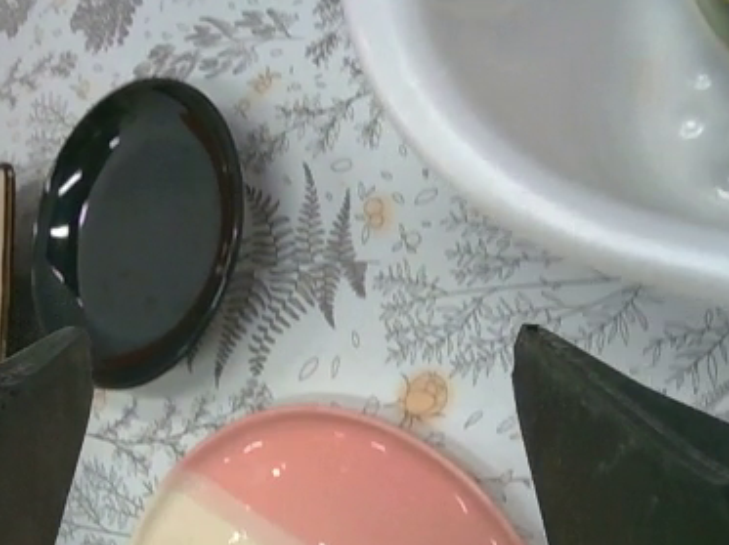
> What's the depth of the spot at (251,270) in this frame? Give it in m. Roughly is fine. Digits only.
0.36
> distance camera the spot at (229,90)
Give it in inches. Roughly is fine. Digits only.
15
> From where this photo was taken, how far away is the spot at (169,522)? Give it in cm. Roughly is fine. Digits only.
35
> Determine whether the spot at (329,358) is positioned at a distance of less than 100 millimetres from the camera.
No.
